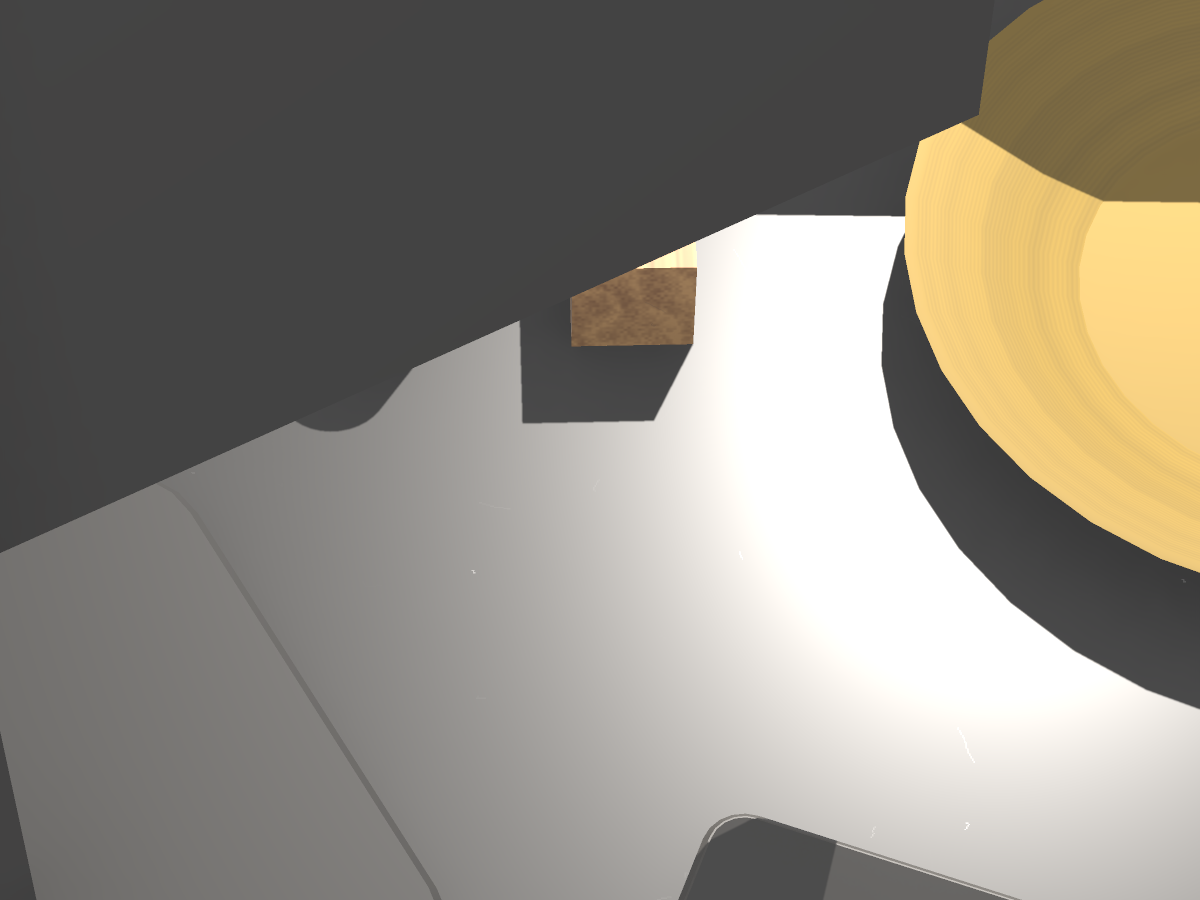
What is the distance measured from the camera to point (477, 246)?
2.564 feet

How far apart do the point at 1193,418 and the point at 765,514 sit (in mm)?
110

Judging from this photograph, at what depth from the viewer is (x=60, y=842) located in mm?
858

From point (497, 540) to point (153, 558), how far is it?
0.083 m

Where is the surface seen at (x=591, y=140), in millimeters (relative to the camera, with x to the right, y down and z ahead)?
(-2, -63, 776)

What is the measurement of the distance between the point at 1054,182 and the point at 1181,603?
0.127 m

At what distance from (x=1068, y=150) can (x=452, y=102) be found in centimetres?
28.5

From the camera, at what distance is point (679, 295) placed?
94.1 centimetres

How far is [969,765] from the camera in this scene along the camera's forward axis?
884 millimetres

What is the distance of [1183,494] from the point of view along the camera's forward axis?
0.918 meters

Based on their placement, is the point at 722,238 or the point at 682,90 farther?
the point at 722,238

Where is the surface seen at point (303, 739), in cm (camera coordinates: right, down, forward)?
(-6.8, 6.7, 87.5)

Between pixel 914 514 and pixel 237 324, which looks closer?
pixel 237 324

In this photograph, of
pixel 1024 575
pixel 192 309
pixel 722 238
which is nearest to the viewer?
pixel 192 309

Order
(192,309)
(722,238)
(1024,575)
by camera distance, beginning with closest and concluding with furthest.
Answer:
(192,309) → (1024,575) → (722,238)

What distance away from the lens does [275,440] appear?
0.938 meters

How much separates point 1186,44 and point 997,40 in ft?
0.174

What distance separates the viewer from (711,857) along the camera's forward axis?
85.9 centimetres

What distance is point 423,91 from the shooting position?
73.5 cm

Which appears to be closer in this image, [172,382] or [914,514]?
[172,382]

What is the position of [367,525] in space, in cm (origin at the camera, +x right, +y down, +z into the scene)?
(-5.6, 1.8, 92.3)

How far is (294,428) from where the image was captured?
940 mm

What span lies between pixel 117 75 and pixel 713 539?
0.278 m
